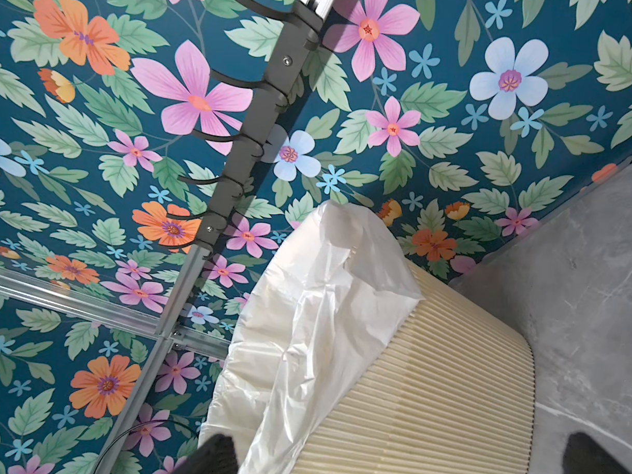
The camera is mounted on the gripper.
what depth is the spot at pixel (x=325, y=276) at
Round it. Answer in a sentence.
The spot at pixel (x=325, y=276) has a depth from the camera of 26 cm.

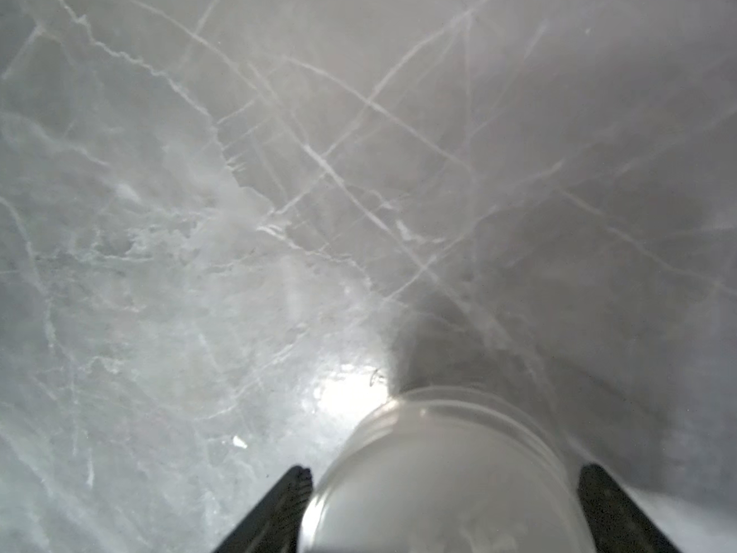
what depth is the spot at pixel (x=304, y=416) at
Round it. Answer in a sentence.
The spot at pixel (x=304, y=416) has a depth from the camera of 13 cm.

